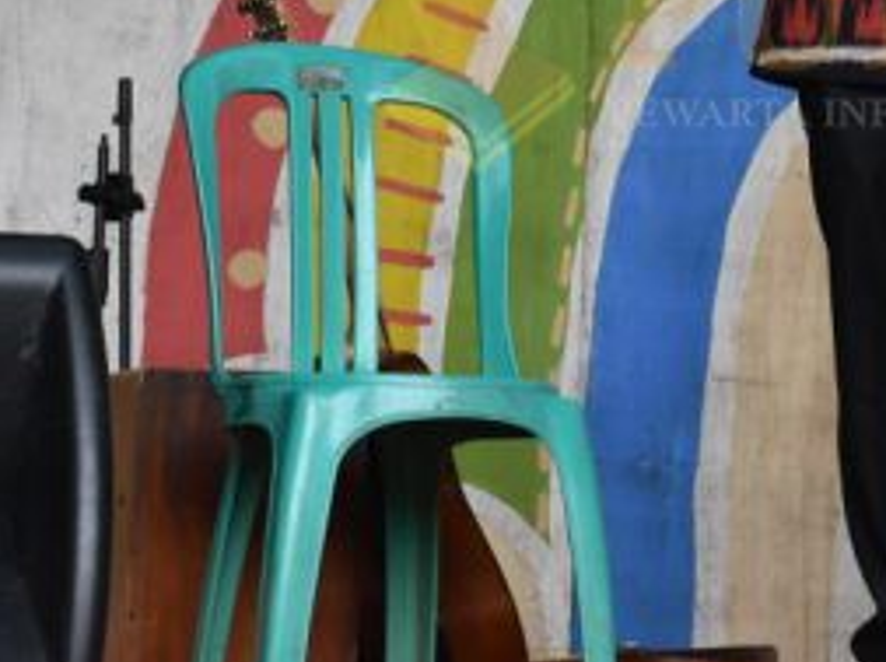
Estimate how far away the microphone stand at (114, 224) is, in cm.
355.4
